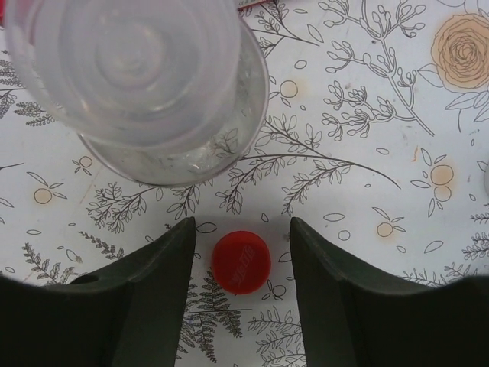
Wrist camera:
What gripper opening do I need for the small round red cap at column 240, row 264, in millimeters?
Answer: 29 millimeters
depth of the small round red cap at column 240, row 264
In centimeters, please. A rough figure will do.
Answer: 15 centimeters
